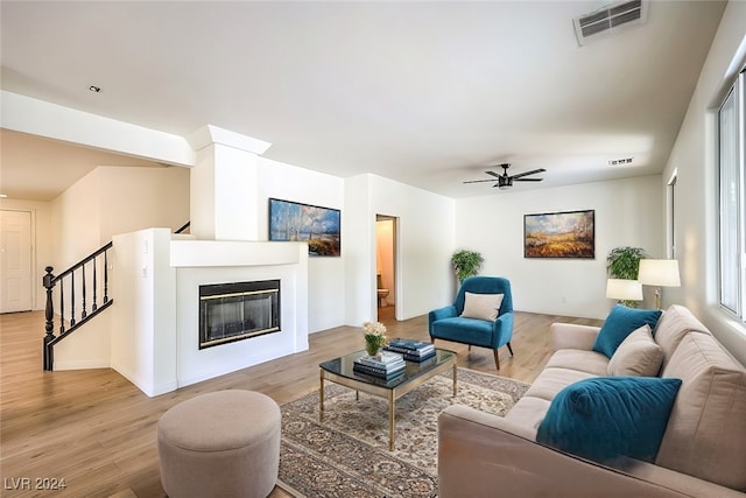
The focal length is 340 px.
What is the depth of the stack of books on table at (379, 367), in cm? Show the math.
Edges: (353, 361), (401, 374)
Actual span ≈ 35.4 cm
Span in pixels = √((401 - 353)² + (374 - 361)²) = 50 px
Depth = focal length · actual span / span in pixels = 340 · 35.4 / 50 = 240.7 cm
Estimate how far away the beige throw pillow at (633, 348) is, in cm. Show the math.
Edges: (609, 361), (663, 360)
Actual span ≈ 28.2 cm
Span in pixels = √((663 - 609)² + (361 - 360)²) = 54 px
Depth = focal length · actual span / span in pixels = 340 · 28.2 / 54 = 177.6 cm
